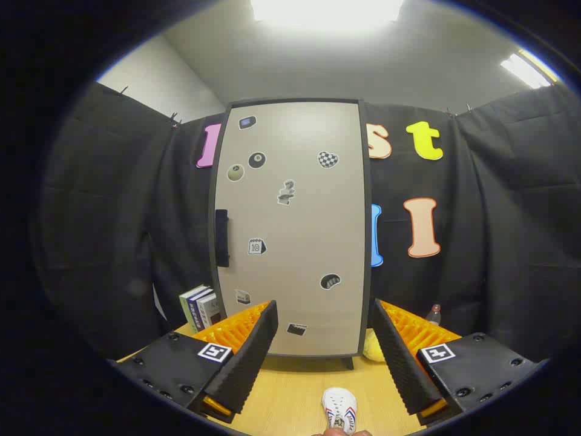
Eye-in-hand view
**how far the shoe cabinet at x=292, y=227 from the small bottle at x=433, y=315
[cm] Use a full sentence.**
The actual distance between the shoe cabinet at x=292, y=227 and the small bottle at x=433, y=315 is close to 62.8 cm.

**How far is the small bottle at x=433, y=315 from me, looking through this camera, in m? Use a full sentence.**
The distance between the lens and the small bottle at x=433, y=315 is 0.495 m.

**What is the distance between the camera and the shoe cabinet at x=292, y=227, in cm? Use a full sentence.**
The camera sees the shoe cabinet at x=292, y=227 at a depth of 44.9 cm.

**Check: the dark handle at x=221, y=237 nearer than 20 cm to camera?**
No.

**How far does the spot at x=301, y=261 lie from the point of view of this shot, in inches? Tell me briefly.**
The depth of the spot at x=301, y=261 is 17.5 in.

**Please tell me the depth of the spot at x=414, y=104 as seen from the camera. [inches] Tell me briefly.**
The spot at x=414, y=104 is at a depth of 72.3 in.

